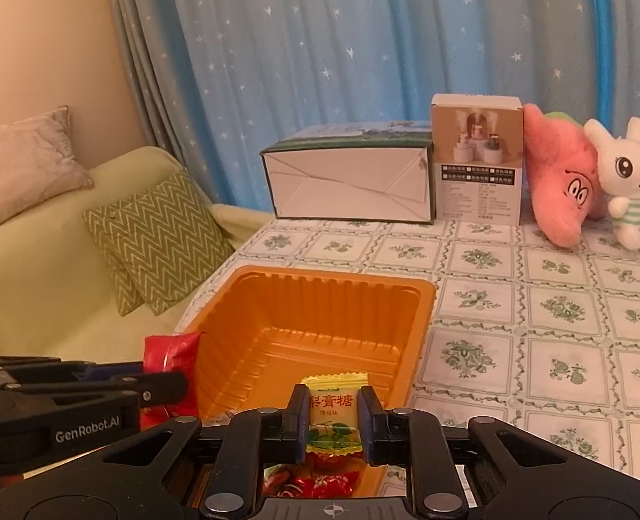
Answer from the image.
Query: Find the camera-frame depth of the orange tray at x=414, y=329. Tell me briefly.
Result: Depth: 283mm.
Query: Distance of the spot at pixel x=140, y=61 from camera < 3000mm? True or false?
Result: true
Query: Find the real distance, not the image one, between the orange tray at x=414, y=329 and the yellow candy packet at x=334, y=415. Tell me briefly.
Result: About 172mm.
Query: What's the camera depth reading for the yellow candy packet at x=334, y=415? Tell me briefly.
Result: 125mm, roughly.
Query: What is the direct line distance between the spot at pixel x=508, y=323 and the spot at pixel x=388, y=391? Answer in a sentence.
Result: It's about 149mm.
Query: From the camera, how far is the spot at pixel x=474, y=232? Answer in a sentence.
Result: I'd estimate 513mm.
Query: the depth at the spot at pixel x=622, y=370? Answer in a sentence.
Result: The camera is 258mm from the spot at pixel x=622, y=370.
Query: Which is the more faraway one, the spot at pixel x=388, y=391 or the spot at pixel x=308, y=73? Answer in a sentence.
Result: The farther one is the spot at pixel x=308, y=73.
